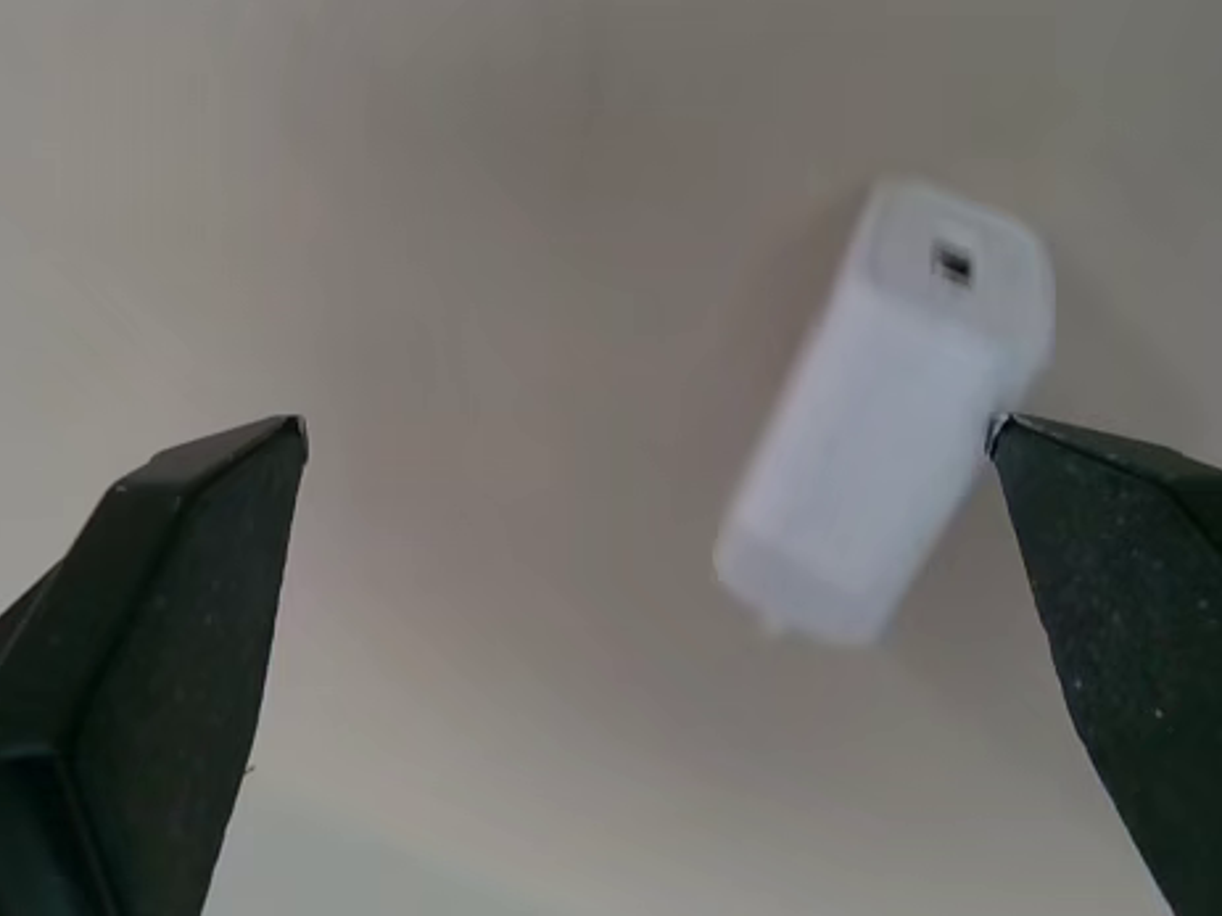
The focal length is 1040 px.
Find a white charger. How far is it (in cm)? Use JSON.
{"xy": [885, 410], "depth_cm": 11.2}
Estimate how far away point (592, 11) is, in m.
0.129
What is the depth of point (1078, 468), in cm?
8.9
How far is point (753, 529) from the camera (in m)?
0.126
